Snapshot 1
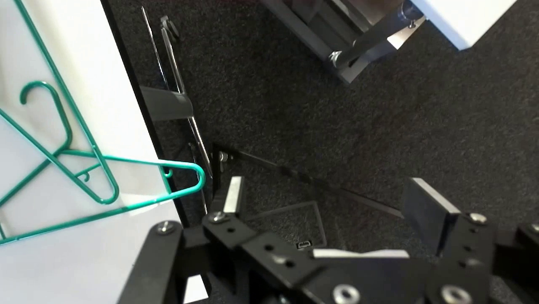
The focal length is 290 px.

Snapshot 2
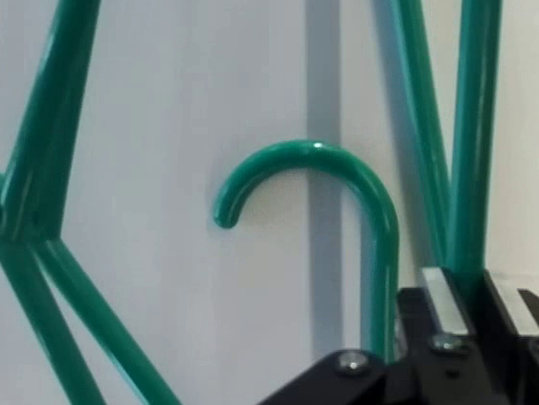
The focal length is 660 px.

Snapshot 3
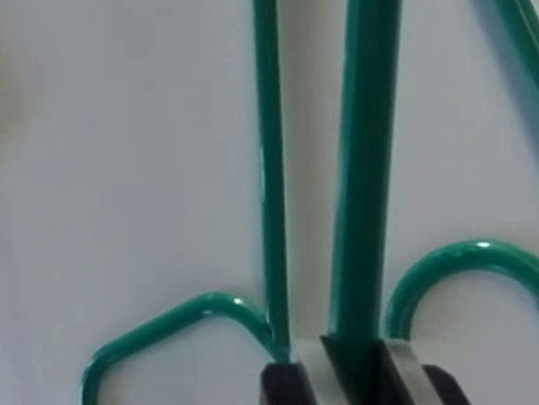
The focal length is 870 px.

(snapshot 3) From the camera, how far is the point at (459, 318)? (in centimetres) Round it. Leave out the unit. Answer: 28
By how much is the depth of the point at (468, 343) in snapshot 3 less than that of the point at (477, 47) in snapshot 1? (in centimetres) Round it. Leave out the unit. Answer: 86
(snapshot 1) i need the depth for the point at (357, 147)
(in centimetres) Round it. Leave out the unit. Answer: 121
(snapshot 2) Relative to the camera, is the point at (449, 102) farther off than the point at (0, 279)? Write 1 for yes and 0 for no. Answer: 0
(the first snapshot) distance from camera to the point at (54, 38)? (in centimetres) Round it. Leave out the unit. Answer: 44
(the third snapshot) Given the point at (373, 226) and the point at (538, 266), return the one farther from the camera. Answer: point at (538, 266)
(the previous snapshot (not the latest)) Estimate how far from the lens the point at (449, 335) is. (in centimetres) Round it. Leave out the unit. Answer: 13
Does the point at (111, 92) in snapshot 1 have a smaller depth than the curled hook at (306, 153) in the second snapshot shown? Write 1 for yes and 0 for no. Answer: 0
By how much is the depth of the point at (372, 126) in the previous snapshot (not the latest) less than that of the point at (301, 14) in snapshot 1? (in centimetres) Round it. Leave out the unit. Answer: 84
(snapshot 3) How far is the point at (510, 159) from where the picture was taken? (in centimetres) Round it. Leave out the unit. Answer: 27
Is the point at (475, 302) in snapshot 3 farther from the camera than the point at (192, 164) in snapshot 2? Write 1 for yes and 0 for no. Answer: 1
